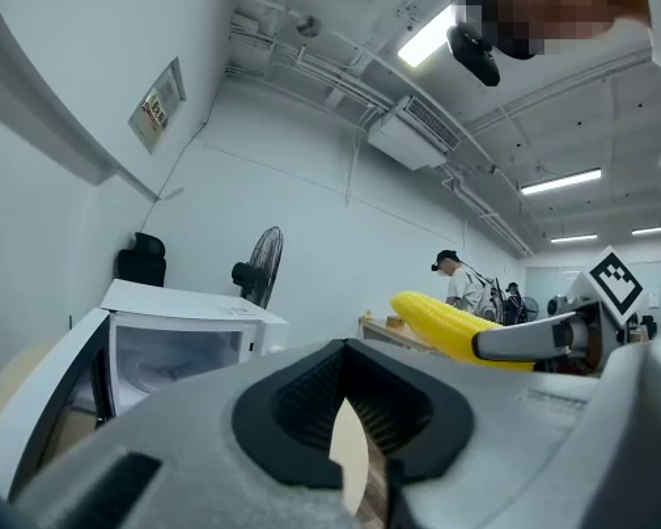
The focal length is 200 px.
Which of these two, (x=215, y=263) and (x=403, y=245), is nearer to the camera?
(x=215, y=263)

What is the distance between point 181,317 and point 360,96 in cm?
245.8

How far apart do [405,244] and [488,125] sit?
1.96 meters

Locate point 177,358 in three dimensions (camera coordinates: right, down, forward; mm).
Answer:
(-467, 294, 500)

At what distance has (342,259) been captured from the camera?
2.22 meters

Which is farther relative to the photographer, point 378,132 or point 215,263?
point 378,132

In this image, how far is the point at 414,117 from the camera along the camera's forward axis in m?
1.61

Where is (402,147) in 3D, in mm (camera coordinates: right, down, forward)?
(878, -1425, 2077)

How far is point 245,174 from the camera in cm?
173.8

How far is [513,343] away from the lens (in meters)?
0.12

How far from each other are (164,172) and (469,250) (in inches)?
184.53

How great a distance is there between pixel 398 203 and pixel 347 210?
0.84 meters

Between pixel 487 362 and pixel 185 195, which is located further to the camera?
pixel 185 195

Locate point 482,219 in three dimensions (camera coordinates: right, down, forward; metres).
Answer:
(3.420, -0.963, 3.689)

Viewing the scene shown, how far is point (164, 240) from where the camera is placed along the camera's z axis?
1454 mm

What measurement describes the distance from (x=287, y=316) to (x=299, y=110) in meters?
2.30

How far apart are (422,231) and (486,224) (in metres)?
2.49

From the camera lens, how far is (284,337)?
0.53m

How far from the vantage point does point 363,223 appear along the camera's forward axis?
232.6cm

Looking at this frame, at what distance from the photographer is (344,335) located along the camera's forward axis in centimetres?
228.3

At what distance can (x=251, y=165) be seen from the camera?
1759mm

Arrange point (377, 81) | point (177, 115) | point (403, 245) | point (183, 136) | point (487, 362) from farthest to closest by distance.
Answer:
point (403, 245) → point (377, 81) → point (183, 136) → point (177, 115) → point (487, 362)

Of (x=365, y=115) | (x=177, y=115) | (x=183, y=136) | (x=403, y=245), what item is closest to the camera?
(x=177, y=115)
